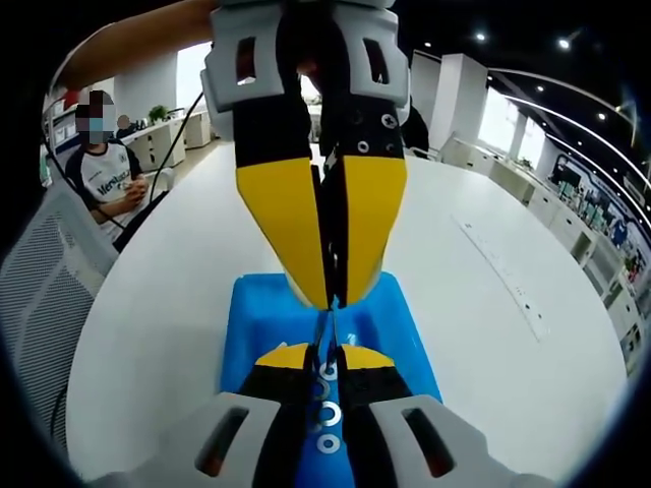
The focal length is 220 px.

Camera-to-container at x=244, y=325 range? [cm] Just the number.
13.5
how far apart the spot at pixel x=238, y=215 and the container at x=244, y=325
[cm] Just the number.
21.1
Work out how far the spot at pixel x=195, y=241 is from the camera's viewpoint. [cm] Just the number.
24.6
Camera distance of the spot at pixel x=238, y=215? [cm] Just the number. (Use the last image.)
30.2
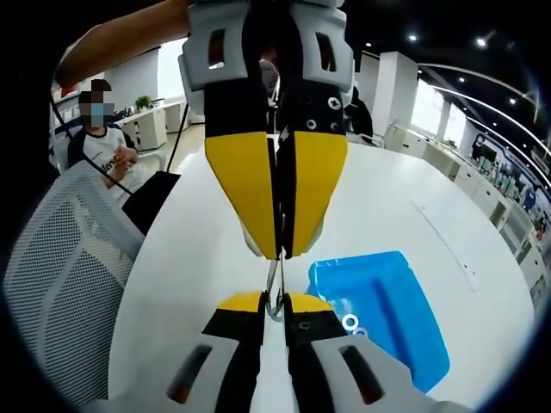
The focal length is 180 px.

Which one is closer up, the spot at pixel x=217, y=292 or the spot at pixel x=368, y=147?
spot at pixel x=217, y=292
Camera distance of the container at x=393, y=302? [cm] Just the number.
17.0
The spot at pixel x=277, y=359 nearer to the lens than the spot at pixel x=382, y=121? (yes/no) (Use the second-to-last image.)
no
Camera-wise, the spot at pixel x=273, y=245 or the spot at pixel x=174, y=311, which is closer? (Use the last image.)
spot at pixel x=273, y=245
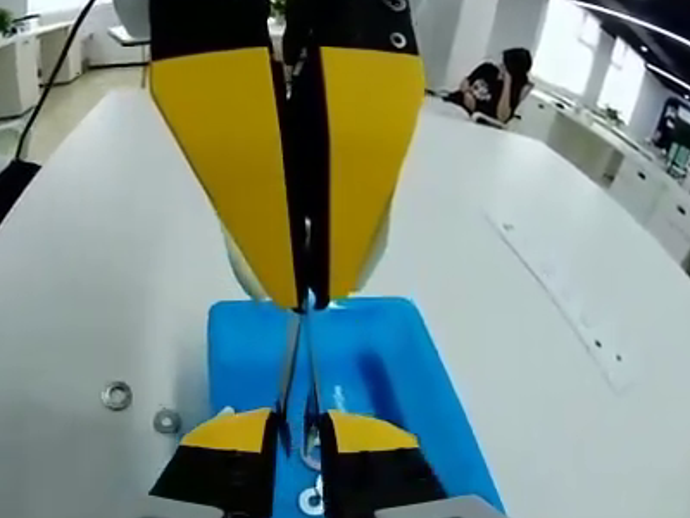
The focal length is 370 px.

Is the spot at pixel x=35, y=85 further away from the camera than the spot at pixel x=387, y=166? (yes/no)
yes
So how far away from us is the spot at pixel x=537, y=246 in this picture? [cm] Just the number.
43.5
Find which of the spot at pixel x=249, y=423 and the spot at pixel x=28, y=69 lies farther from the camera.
spot at pixel x=28, y=69
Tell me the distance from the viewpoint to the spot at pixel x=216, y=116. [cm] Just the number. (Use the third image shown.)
5.4
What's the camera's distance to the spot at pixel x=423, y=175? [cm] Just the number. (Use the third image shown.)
51.1
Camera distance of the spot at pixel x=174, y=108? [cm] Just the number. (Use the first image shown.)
296.8
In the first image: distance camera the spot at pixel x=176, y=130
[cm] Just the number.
230.6
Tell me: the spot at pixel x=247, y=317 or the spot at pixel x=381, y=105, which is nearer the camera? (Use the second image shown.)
spot at pixel x=247, y=317
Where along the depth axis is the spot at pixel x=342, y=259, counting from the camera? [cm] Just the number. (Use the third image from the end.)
7.0
